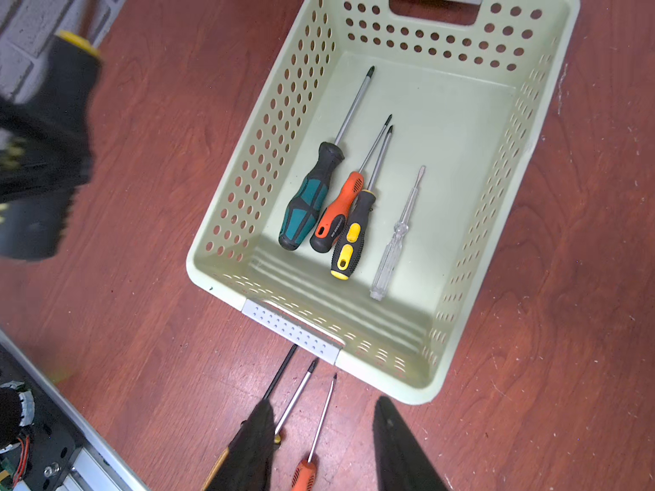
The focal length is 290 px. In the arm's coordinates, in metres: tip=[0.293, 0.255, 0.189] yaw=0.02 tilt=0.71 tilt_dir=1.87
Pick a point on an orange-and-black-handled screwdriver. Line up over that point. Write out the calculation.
Orange-and-black-handled screwdriver: at (307, 468)
Spot straight below the gripper: (366, 369)
Error right in the picture ≈ -0.062 m
Error up in the picture ≈ -0.090 m
Picture right, in the arm's axes = (cos(yaw), sin(yaw)) = (cos(0.02), sin(0.02)) = (1.000, 0.020)
Picture up, in the arm's axes = (-sin(yaw), cos(yaw)) = (-0.020, 1.000)
Move = error right × picture right + error up × picture up = -0.062 × (1.000, 0.020) + (-0.090) × (-0.020, 1.000) = (-0.060, -0.091) m
New position = tip + move = (0.293, 0.255) + (-0.060, -0.091) = (0.233, 0.164) m
Distance to move = √((-0.060)² + (-0.091)²) = 0.109 m
Lined up before the move (within 0.02 m)? 0.109 ≥ 0.02, so no
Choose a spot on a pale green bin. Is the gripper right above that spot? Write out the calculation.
Pale green bin: at (464, 84)
Spot straight below the gripper: (366, 369)
Error right in the picture ≈ 0.096 m
Error up in the picture ≈ 0.250 m
Picture right, in the arm's axes = (cos(yaw), sin(yaw)) = (cos(0.02), sin(0.02)) = (1.000, 0.020)
Picture up, in the arm's axes = (-sin(yaw), cos(yaw)) = (-0.020, 1.000)
Move = error right × picture right + error up × picture up = 0.096 × (1.000, 0.020) + 0.250 × (-0.020, 1.000) = (0.091, 0.252) m
New position = tip + move = (0.293, 0.255) + (0.091, 0.252) = (0.384, 0.507) m
Distance to move = √(0.091² + 0.252²) = 0.268 m
Lined up (within 0.02 m)? 0.268 ≥ 0.02, so no
